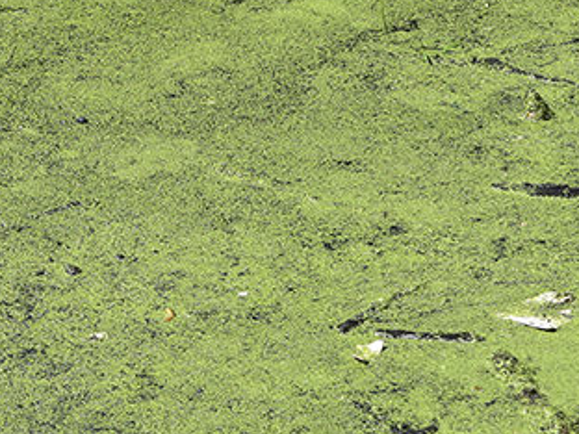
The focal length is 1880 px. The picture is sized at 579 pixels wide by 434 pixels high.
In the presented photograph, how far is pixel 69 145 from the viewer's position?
3.08 m

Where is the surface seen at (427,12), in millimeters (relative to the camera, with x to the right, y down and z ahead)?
(248, -376, 3586)

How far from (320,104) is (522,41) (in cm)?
45

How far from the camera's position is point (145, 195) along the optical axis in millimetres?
2924

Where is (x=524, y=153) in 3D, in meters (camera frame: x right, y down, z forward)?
(0.36, -0.10, 3.10)

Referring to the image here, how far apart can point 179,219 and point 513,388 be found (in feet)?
2.04

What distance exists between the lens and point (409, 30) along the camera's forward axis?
3.51 m

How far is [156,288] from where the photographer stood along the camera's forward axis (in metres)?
2.67

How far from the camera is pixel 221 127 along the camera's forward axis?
315 cm

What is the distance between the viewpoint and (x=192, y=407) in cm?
240

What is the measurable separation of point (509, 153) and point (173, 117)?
545 mm

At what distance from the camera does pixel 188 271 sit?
272 centimetres

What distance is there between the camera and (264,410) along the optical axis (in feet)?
7.88

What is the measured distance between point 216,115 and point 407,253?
1.75ft

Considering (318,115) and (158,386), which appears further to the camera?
(318,115)

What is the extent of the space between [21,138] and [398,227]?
655 millimetres

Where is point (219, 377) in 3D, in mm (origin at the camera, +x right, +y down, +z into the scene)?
(-90, 209, 2467)

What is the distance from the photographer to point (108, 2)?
3.61 m

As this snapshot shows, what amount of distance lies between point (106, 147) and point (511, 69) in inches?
29.5
